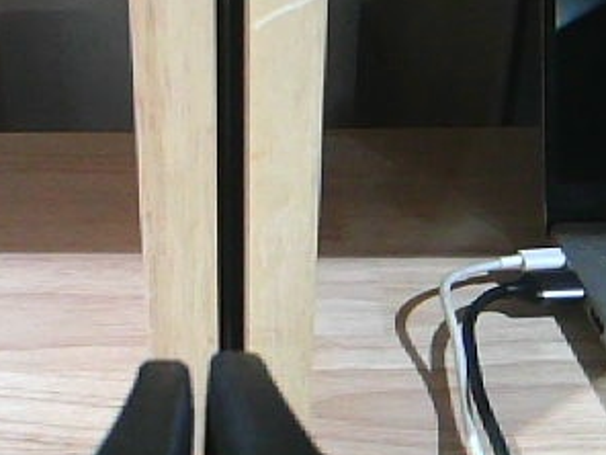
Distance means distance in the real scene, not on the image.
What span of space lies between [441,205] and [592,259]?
85 mm

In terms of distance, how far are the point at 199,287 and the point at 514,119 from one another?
1.463 feet

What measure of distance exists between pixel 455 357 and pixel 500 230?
0.389 ft

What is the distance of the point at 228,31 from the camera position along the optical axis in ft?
0.720

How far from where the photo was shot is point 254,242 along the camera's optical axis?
244mm

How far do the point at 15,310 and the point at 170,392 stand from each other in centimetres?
31.3

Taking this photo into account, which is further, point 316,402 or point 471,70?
point 471,70

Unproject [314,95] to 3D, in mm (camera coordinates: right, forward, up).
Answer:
(3, 227, 30)

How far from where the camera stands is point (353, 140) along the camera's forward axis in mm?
554

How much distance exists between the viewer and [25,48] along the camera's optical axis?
0.623 meters

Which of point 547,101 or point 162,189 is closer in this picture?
point 162,189

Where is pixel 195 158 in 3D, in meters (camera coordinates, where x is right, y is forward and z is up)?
(-0.024, 0.226, 0.015)

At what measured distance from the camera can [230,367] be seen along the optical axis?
0.371 feet

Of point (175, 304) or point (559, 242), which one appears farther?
point (559, 242)

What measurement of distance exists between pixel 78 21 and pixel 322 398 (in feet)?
1.132

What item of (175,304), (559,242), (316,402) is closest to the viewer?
(175,304)

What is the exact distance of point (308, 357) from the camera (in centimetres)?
26.6

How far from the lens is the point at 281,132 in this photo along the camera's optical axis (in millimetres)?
230

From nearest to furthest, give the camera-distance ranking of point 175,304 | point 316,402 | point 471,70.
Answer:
1. point 175,304
2. point 316,402
3. point 471,70

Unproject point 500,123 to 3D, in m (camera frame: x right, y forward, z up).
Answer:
(0.125, 0.660, 0.066)

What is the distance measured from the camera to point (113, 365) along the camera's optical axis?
374 millimetres

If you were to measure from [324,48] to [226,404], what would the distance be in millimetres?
131

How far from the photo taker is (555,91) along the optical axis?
1.451 ft
